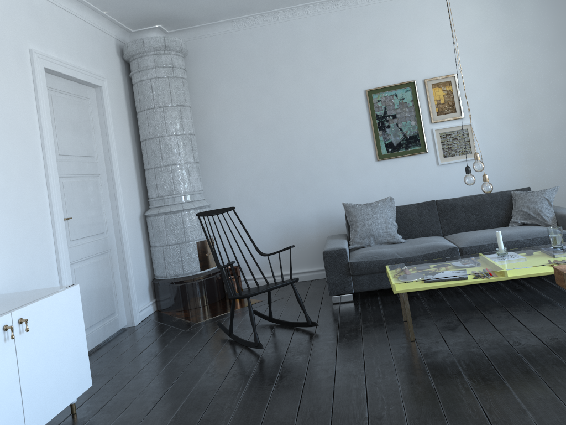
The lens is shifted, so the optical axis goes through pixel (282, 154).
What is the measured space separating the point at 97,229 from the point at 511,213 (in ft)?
13.1

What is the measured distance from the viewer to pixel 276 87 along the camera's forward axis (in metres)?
5.66

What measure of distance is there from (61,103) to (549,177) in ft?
16.1

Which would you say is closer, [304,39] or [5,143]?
[5,143]

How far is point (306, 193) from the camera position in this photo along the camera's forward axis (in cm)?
557

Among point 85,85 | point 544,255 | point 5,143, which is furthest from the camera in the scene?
point 544,255

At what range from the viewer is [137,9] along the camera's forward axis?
493 cm

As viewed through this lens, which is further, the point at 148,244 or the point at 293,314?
the point at 148,244

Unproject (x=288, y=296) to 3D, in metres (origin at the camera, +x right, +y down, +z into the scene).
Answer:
(0.06, 1.43, 4.90)

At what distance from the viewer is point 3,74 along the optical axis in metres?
3.44

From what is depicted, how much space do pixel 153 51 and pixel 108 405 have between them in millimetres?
3501

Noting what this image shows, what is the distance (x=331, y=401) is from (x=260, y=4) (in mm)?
4077

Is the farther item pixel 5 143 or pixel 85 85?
pixel 85 85

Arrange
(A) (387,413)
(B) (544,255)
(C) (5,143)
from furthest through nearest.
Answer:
(B) (544,255)
(C) (5,143)
(A) (387,413)

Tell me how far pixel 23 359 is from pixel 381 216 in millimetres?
3327

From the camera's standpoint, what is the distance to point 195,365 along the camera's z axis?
3346 mm

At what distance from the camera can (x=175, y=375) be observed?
127 inches

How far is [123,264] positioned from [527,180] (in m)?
4.29

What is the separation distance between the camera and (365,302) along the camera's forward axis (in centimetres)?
426

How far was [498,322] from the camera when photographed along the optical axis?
3.25 metres

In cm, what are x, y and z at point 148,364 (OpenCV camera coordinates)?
(-97, 152, 352)

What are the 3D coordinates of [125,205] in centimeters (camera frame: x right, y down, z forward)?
(-160, 51, 494)

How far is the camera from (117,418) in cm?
271
